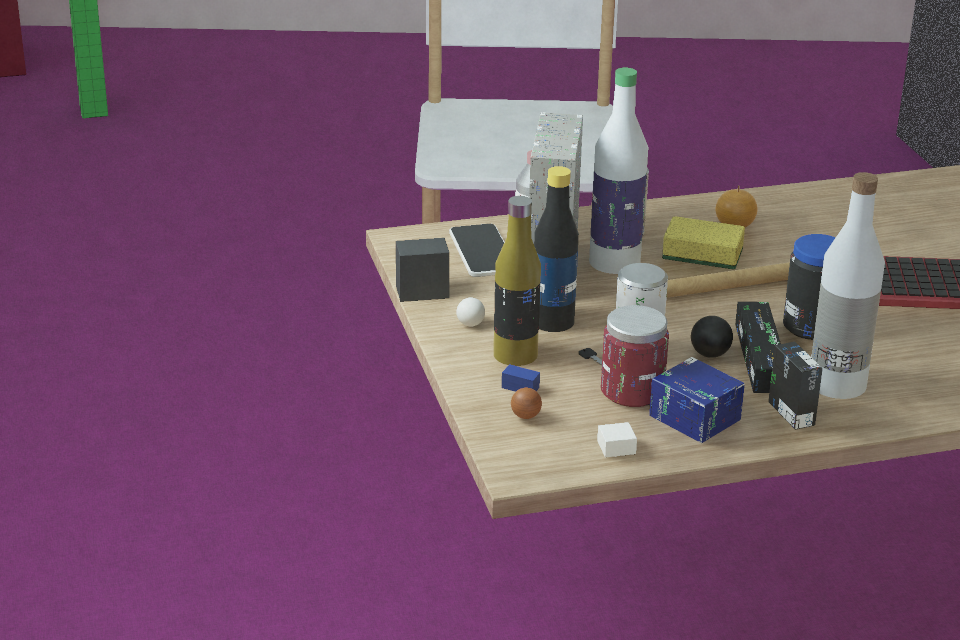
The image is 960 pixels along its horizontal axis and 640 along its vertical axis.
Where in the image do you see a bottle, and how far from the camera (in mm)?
[557, 255], 2420 mm

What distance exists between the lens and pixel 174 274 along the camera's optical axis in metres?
4.292

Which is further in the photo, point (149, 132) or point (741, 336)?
point (149, 132)

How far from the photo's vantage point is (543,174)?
8.067ft

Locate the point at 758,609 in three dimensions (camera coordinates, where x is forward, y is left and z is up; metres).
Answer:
(3.247, -0.503, -0.523)

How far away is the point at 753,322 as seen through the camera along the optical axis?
7.998 ft

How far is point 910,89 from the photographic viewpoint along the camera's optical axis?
494.0cm

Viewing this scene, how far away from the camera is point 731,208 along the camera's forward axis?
272.3 centimetres

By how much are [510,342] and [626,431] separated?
238 mm

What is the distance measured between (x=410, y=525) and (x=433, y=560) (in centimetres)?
11.7

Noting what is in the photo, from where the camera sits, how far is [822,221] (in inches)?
109.67

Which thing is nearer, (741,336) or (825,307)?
(825,307)

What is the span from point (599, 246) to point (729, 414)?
0.437 m

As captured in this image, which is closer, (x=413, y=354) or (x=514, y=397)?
(x=514, y=397)

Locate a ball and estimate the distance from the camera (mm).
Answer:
(711, 336), 2394 mm

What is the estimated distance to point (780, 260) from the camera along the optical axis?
105.23 inches

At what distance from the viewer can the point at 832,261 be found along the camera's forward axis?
2.267 m

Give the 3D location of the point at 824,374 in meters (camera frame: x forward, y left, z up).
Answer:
(2.338, -0.448, -0.071)

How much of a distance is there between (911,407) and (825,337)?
0.482ft
